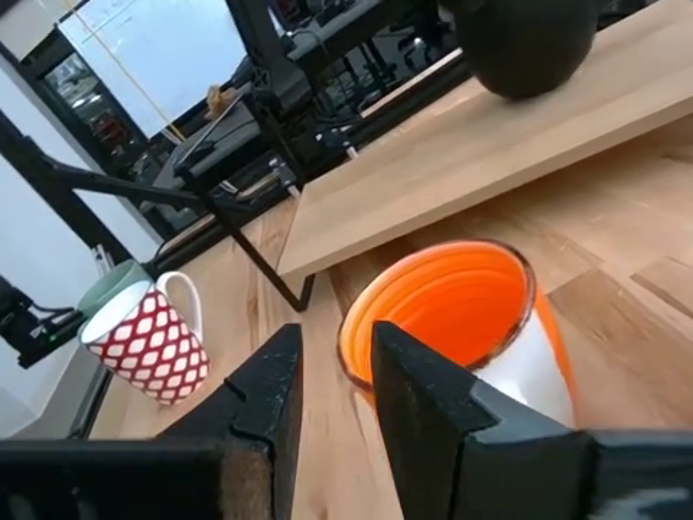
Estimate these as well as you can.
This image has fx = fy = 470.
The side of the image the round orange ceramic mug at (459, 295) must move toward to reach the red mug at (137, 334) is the left.
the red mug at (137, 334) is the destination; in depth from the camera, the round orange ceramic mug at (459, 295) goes farther
